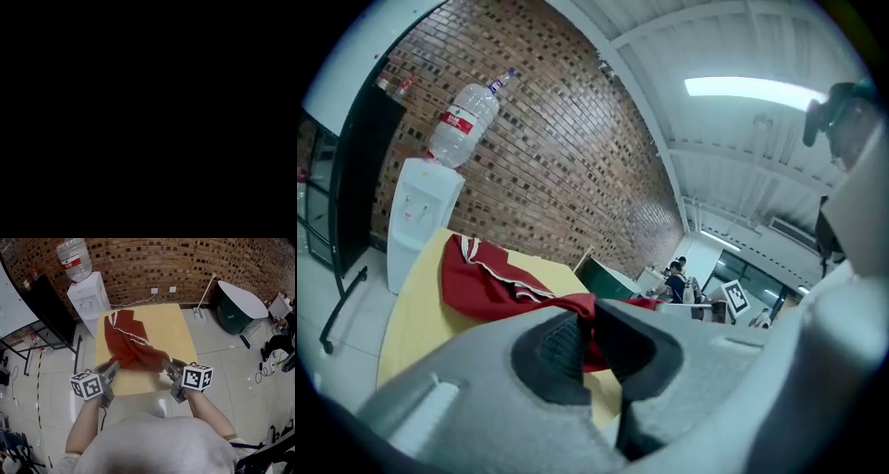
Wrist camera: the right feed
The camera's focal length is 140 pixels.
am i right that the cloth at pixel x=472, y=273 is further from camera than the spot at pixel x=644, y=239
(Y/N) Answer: N
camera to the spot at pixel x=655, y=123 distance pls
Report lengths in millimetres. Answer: That's 1565 mm.
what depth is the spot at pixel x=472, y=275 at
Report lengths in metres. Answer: Roughly 0.27 m from the viewpoint.
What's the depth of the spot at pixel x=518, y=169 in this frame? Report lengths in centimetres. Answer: Looks like 96 cm.
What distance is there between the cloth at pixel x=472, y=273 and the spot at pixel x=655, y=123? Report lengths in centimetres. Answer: My estimate is 239 cm.
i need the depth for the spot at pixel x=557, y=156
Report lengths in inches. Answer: Roughly 43 in.
